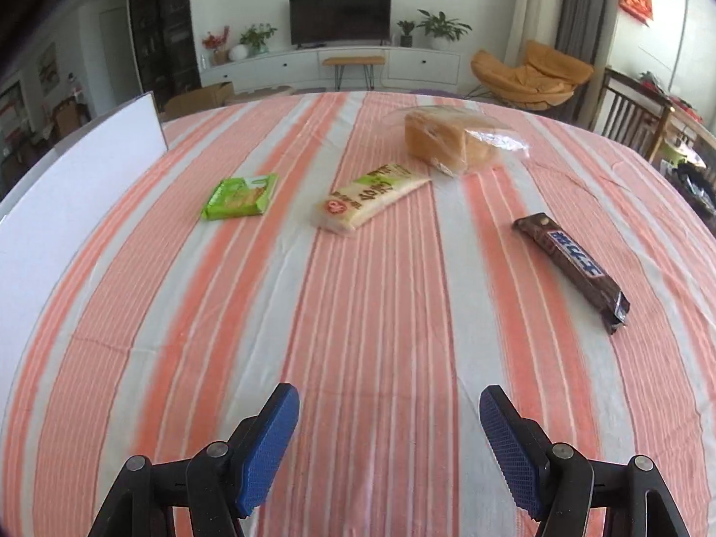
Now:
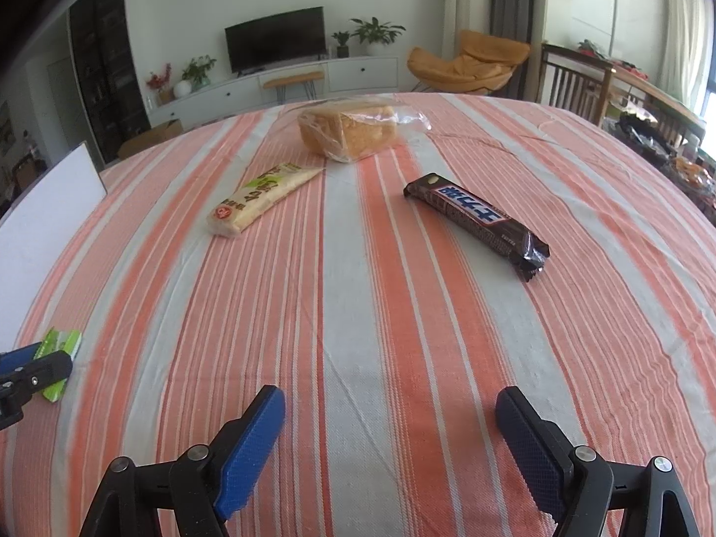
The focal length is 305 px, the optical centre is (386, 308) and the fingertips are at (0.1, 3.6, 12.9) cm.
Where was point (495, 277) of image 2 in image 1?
[589, 327]
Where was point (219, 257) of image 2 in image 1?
[330, 254]
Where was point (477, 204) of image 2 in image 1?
[582, 255]
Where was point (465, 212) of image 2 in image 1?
[572, 261]
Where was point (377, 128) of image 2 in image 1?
[485, 147]
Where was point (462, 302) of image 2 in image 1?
[566, 347]
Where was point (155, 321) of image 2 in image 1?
[254, 314]
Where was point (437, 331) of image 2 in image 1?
[549, 371]
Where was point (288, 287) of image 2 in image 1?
[416, 306]
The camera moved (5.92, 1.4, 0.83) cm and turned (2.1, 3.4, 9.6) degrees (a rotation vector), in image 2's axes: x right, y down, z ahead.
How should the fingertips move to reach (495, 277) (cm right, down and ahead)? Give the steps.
In image 1: (589, 327)
Lens distortion: too large to triangulate
Depth by eye ≈ 16.0 cm
Right of the camera ≈ 6.0 cm
Down from the camera ≈ -1.7 cm
Offset = (right, down, depth) - fingertips = (6.0, -1.7, 16.0) - (0.1, 3.6, 12.9) = (5.9, -5.3, 3.1) cm
Between the fingers? no
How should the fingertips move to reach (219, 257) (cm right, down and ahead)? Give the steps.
In image 1: (330, 254)
Lens distortion: too large to triangulate
Depth by eye ≈ 17.7 cm
Right of the camera ≈ -10.9 cm
Down from the camera ≈ -3.4 cm
Offset = (right, down, depth) - fingertips = (-10.9, -3.4, 17.7) - (0.1, 3.6, 12.9) = (-11.0, -7.0, 4.8) cm
Between the fingers? no
